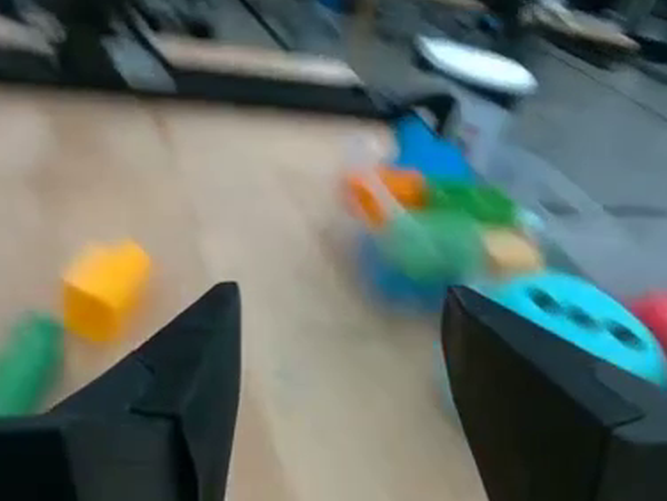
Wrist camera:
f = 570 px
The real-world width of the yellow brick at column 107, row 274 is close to 4.2 cm.
